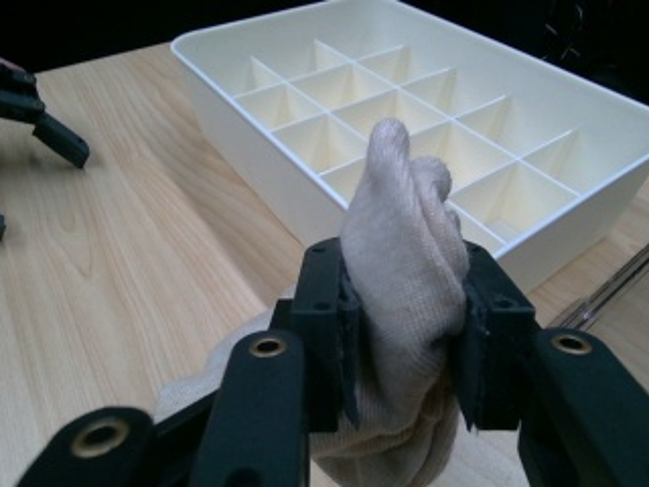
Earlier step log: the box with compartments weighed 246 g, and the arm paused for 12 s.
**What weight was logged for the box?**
The logged weight of the box was 246 g.

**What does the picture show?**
A black robotic gripper holds a bunched, light-coloured knitted cloth over a wooden surface, next to a white box divided into compartments.

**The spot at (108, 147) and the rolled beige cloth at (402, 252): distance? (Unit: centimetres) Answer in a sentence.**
I get 36.2cm.

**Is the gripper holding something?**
Yes, it is holding a piece of bunched fabric.

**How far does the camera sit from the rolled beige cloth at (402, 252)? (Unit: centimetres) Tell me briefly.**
8.0cm.

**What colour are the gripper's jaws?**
The gripper's jaws are black.

